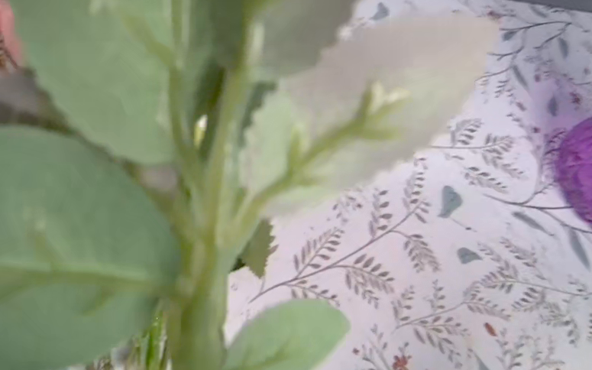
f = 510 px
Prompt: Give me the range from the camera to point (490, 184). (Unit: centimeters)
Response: 46.2 cm

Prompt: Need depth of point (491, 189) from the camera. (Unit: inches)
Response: 18.1 in

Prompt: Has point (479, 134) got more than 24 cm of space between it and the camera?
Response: yep

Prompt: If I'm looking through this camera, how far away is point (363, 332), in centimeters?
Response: 34.8 cm

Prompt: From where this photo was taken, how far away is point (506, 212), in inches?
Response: 18.1 in

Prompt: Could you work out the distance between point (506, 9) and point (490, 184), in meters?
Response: 0.215 m

